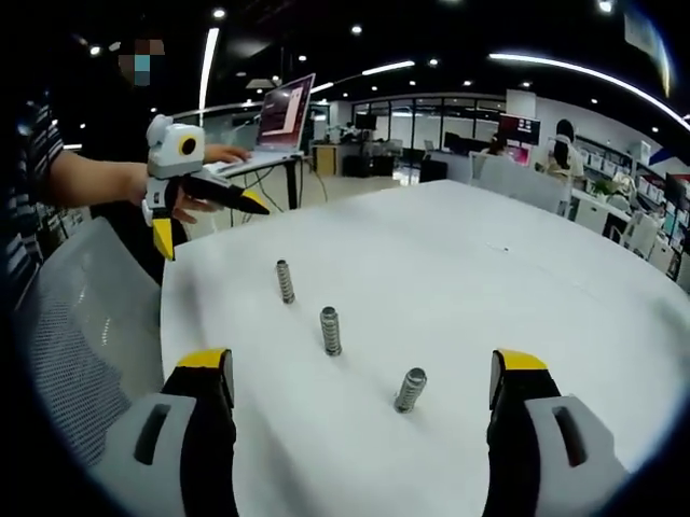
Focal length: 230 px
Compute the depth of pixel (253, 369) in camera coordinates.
0.192 meters
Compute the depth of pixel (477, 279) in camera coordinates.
0.326 meters
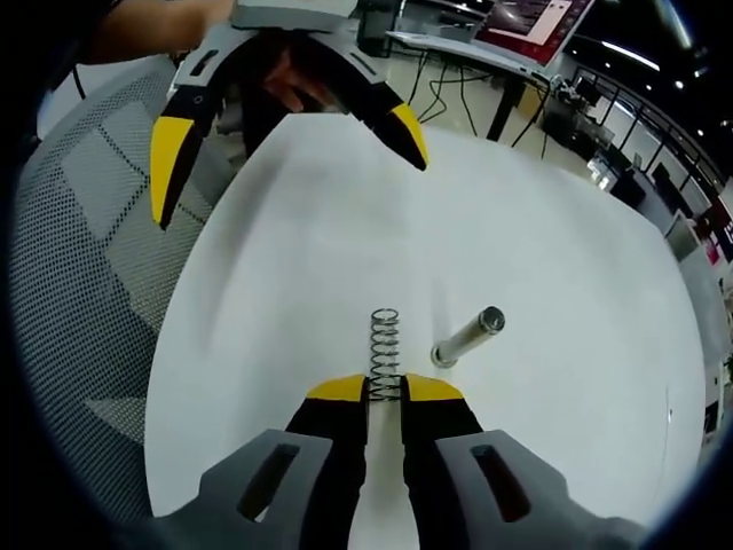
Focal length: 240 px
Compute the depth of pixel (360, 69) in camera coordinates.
0.120 meters
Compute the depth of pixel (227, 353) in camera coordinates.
0.118 meters
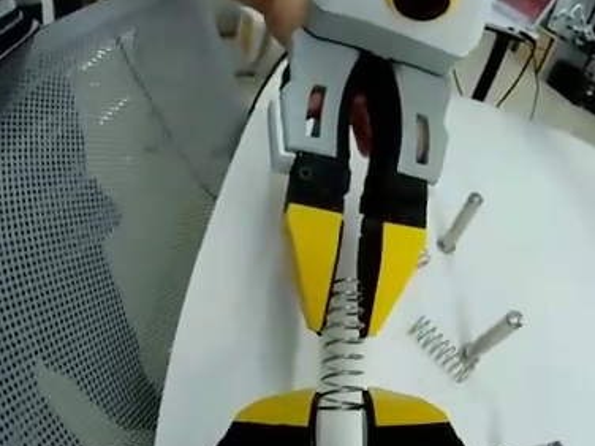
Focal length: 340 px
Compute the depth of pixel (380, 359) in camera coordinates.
0.192 meters
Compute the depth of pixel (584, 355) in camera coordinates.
0.193 meters
